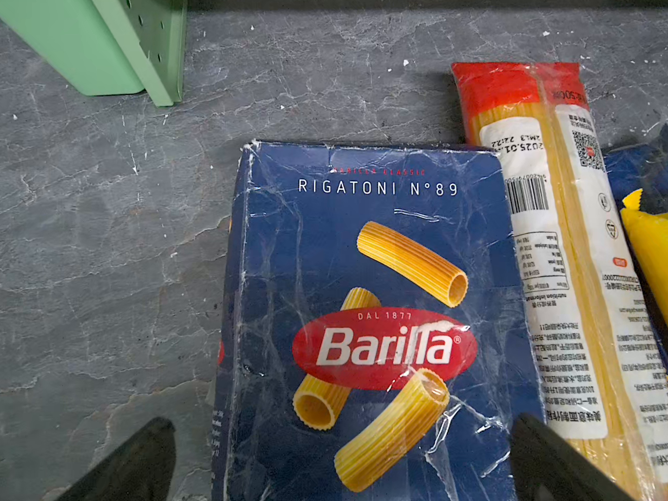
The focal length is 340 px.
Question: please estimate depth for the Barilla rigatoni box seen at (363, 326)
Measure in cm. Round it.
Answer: 17

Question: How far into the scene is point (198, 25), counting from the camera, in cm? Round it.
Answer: 29

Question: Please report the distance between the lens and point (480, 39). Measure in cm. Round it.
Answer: 30

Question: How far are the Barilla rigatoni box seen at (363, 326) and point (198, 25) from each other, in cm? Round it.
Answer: 28

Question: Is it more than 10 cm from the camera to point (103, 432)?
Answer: yep

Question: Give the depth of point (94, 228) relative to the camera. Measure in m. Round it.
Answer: 0.24

